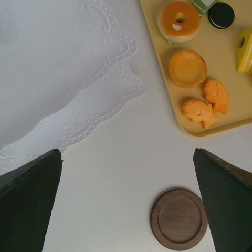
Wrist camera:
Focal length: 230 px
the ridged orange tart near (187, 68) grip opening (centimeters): 6.3
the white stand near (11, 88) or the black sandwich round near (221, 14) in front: white stand
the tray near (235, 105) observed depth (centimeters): 38.6
